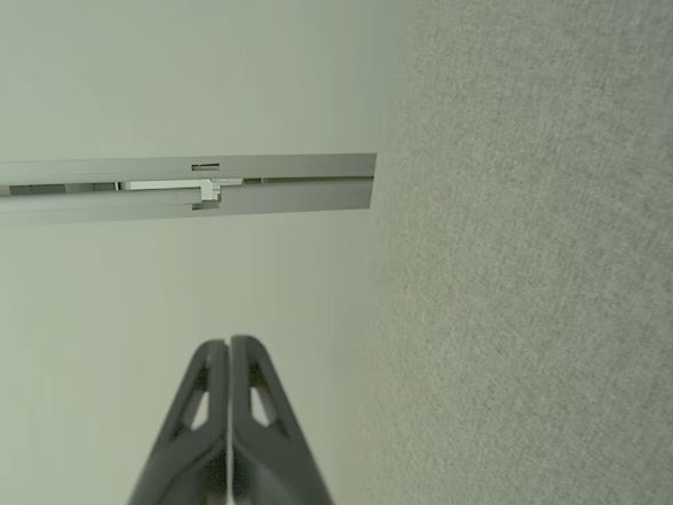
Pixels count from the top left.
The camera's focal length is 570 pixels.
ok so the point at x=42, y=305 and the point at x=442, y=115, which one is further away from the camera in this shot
the point at x=42, y=305
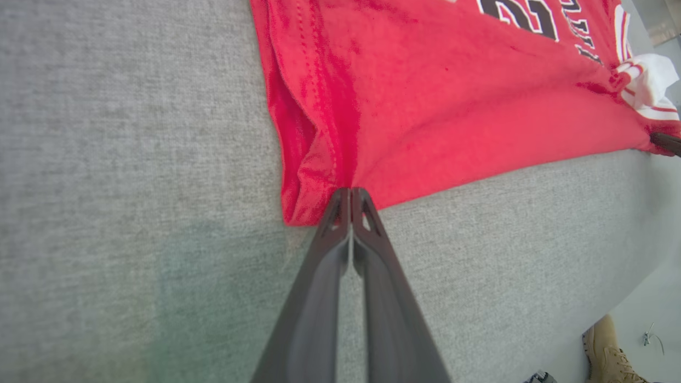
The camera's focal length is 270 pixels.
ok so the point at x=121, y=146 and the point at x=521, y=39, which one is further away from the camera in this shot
the point at x=521, y=39
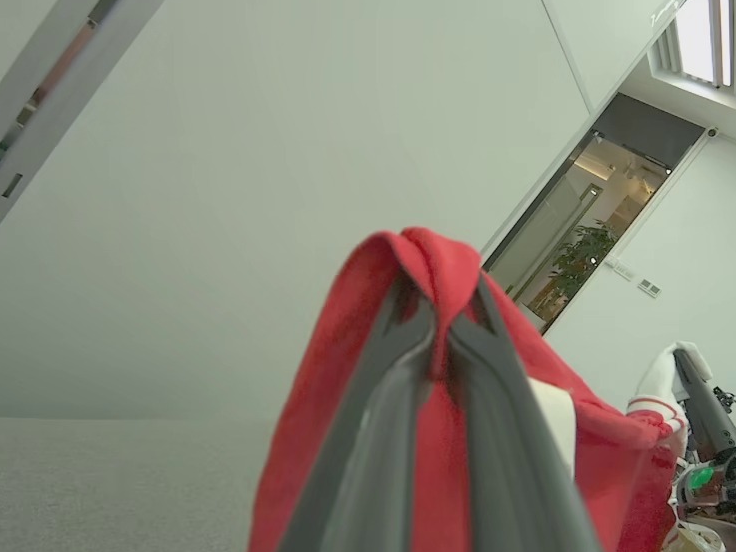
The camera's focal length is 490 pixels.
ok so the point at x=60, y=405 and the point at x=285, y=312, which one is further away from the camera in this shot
the point at x=285, y=312
